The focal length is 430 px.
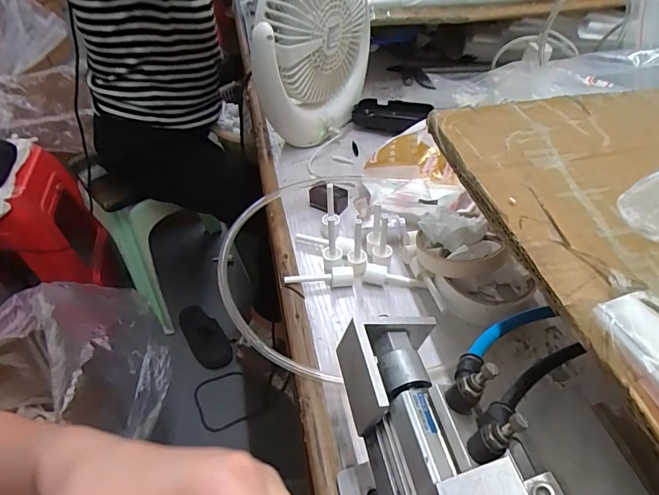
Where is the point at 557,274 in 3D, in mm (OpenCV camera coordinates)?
(118, 14, 217)

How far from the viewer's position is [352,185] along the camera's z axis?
0.51m

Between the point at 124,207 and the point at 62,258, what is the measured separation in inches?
8.38

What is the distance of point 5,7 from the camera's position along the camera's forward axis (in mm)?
1456

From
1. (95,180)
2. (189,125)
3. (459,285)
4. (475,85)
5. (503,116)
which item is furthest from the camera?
(95,180)

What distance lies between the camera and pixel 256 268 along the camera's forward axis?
1078mm

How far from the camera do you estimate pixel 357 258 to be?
40.9 cm

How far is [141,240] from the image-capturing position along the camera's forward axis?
41.19 inches

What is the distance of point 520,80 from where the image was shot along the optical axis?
0.56 metres

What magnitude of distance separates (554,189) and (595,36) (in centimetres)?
59.4

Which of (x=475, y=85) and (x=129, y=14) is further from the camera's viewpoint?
(x=129, y=14)

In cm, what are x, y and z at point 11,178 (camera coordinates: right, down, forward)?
(-72.6, -15.8, 99.8)

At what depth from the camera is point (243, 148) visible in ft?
3.00

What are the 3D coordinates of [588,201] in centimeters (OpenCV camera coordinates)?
(15.8, -2.8, 25.7)

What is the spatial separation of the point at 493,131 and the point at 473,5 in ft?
1.33

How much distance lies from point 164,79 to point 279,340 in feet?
2.16

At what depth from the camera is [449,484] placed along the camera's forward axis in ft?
0.62

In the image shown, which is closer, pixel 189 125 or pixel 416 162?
pixel 416 162

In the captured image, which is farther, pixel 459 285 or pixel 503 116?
pixel 459 285

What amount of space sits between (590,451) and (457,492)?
10.3 centimetres

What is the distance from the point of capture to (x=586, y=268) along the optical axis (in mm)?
219

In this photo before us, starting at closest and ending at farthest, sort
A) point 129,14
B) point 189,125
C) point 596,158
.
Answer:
point 596,158, point 129,14, point 189,125

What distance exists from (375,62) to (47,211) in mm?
826
